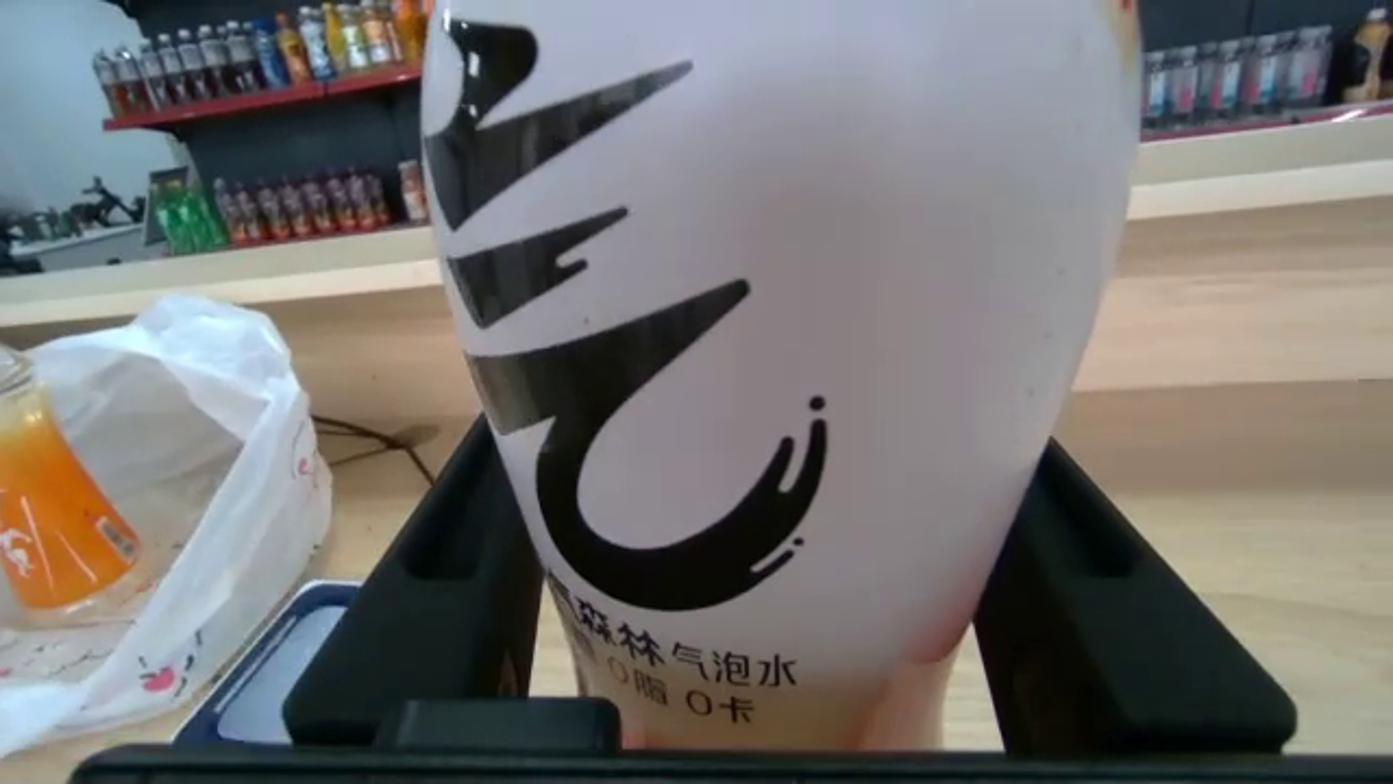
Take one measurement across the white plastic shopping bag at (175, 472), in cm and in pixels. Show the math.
True span ≈ 26.5 cm
Endpoints: (149, 715), (195, 298)
Apparent span = √((195 - 149)² + (715 - 298)²) = 420 px
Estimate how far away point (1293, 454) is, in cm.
42.2
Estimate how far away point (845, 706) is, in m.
0.083
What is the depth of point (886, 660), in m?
0.080
